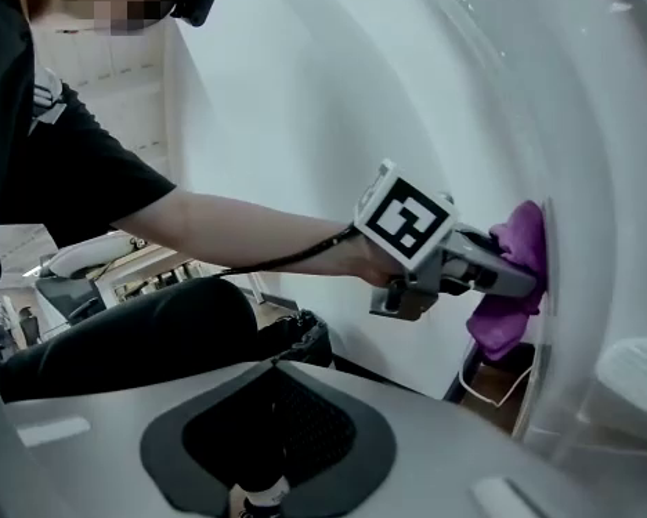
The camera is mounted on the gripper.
From this vantage point, how far off is point [434, 270]? Measure in millimetres. Answer in a sentence. Answer: Its depth is about 196 millimeters.
I'm trying to figure out if point [408, 285] or point [432, 212] is closer to the camera. Which? Answer in a sentence. Answer: Point [432, 212] is closest.
Tell me by how much point [390, 286] is farther from the camera than point [418, 205]. Measure in millimetres. Tell me briefly. Answer: 71 millimeters farther.
Along the viewing direction, how far away is point [427, 217]? Measure in millimetres. Tell me briefly. Answer: Approximately 165 millimeters.
I need the actual distance from point [390, 286] to point [432, 212], not the on-screen one. Measure in millimetres. Answer in a sentence. Answer: I'd say 100 millimeters.
Compute the norm of the vector from point [443, 250] to point [434, 270]. Measure in millimetres. Tell me briefly. Answer: Around 20 millimeters, point to point.
What distance separates point [443, 250] from the camera? Measure in millimetres. Answer in a sentence. Answer: It's 189 millimeters away.
